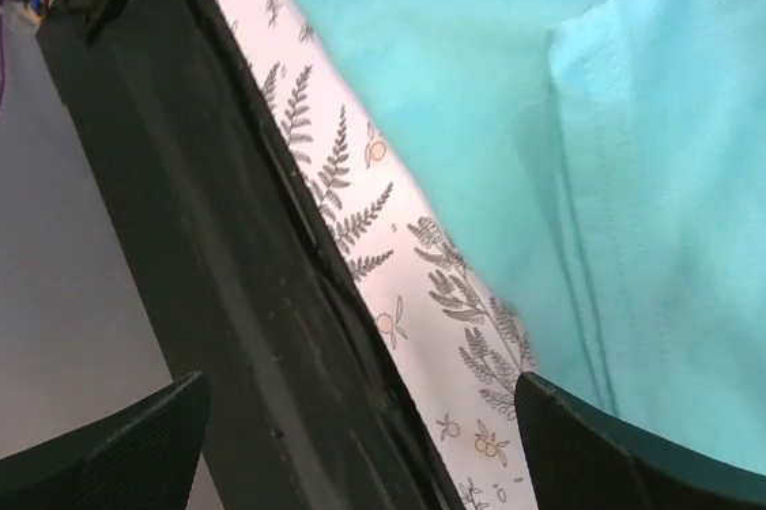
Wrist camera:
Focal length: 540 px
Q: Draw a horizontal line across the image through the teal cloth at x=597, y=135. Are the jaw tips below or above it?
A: Below.
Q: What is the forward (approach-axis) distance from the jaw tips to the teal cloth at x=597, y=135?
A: Approximately 5.7cm.
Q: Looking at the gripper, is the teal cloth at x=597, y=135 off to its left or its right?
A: Right.
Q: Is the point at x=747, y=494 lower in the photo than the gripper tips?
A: Yes.
